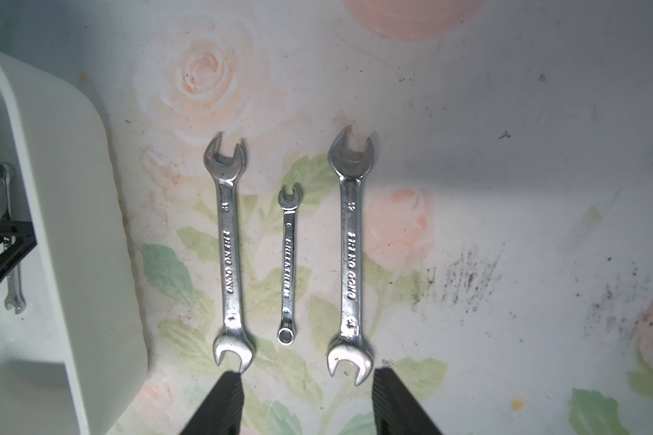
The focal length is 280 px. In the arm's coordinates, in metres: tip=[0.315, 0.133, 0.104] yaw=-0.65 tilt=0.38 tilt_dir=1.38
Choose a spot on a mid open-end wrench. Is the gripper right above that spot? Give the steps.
Mid open-end wrench: at (286, 335)
Where the gripper would land: (324, 282)
Error right in the image ≈ -0.026 m
Error up in the image ≈ -0.036 m
Image right, in the arm's axes = (cos(yaw), sin(yaw)) = (cos(-0.65), sin(-0.65)) = (0.796, -0.605)
Image up, in the arm's axes = (-sin(yaw), cos(yaw)) = (0.605, 0.796)
Move = error right · image right + error up · image up = -0.026 · (0.796, -0.605) + (-0.036) · (0.605, 0.796) = (-0.042, -0.013) m
New position = tip + move = (0.315, 0.133) + (-0.042, -0.013) = (0.273, 0.120) m
Distance to move = √((-0.042)² + (-0.013)²) = 0.044 m
Lined up (within 0.02 m)? 0.044 ≥ 0.02, so no
